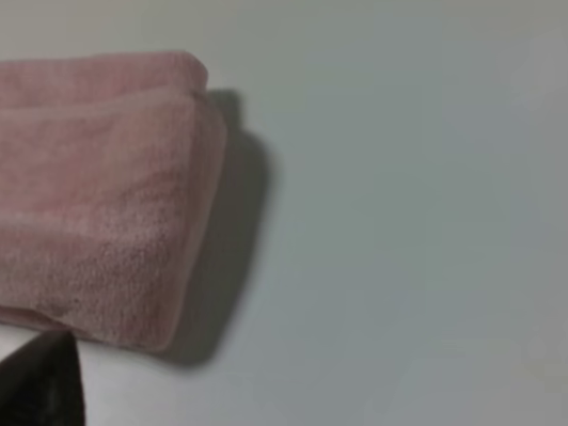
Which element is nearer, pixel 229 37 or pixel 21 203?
pixel 21 203

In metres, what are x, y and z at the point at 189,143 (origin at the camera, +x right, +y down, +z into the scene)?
(-0.051, -0.038, 0.356)

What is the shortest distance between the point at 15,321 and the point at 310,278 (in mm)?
163

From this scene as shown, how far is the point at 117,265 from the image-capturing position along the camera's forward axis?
12.81 inches

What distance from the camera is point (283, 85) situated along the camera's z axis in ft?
1.43

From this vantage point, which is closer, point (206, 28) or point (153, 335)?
point (153, 335)

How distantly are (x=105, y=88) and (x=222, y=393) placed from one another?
0.636ft

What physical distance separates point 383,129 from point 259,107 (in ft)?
0.27

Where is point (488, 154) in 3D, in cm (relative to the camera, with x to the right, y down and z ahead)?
(12.5, -3.6, 39.4)

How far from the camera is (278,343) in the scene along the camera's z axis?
0.36 m

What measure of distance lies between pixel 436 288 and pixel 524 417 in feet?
0.26

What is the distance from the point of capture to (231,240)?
1.270 feet

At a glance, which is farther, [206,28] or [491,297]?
[206,28]

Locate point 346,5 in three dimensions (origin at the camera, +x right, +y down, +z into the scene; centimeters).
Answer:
(4.4, -14.7, 45.9)

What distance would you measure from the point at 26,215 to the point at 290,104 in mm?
175

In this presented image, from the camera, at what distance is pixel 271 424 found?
13.33 inches

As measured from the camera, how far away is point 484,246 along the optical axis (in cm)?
36.7

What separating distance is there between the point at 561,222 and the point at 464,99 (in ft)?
0.33

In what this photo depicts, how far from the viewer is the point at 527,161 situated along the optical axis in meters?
0.39

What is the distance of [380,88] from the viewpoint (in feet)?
1.40

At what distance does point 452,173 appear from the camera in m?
0.39
